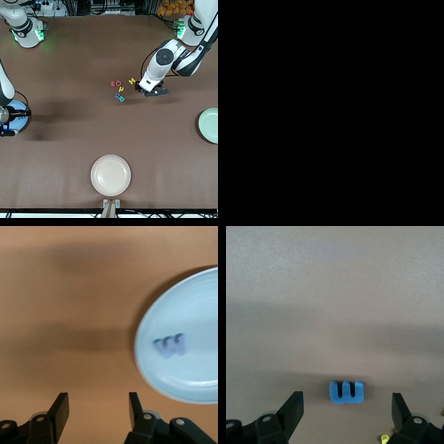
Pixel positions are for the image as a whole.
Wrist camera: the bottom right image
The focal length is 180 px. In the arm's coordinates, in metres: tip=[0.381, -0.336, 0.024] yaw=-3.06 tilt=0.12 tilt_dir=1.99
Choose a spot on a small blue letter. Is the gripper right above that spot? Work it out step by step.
Small blue letter: at (346, 392)
Spot straight below the gripper: (348, 389)
Error right in the picture ≈ -0.002 m
Error up in the picture ≈ -0.003 m
Picture right, in the arm's axes = (cos(yaw), sin(yaw)) = (cos(-3.06), sin(-3.06)) = (-0.997, -0.082)
Picture up, in the arm's axes = (-sin(yaw), cos(yaw)) = (0.082, -0.997)
Move = error right × picture right + error up × picture up = -0.002 × (-0.997, -0.082) + (-0.003) × (0.082, -0.997) = (0.002, 0.003) m
Goal = tip + move = (0.381, -0.336) + (0.002, 0.003) = (0.383, -0.333) m
Length of the move = √(0.002² + 0.003²) = 0.004 m
Lined up (within 0.02 m)? 0.004 < 0.02, so yes
